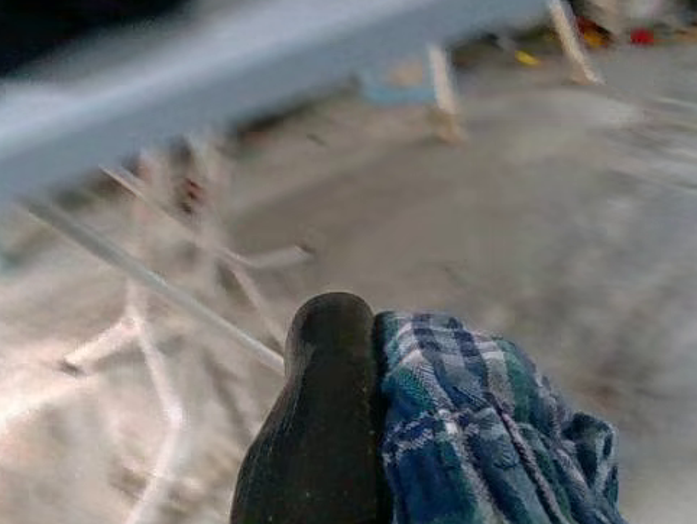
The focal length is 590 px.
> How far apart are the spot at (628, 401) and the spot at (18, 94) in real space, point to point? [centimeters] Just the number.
95.1
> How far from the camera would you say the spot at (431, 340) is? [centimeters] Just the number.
7.8
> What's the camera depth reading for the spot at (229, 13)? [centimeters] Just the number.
53.6
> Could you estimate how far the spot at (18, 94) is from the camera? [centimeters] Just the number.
44.7
